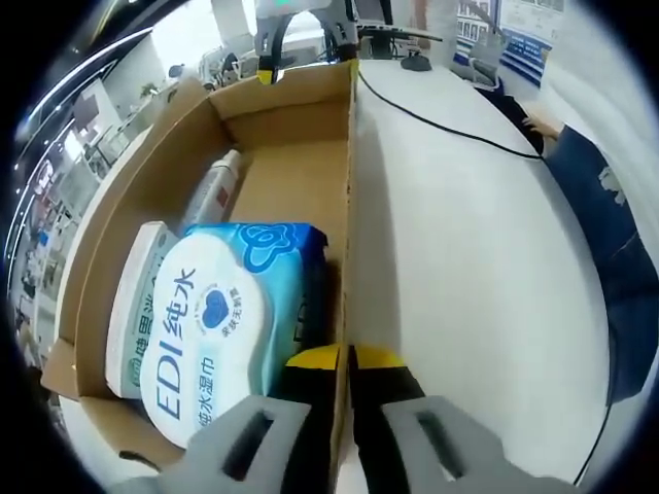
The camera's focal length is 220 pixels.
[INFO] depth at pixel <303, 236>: 10.3 cm
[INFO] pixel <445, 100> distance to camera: 27.9 cm
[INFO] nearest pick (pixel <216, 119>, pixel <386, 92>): Pixel <216, 119>
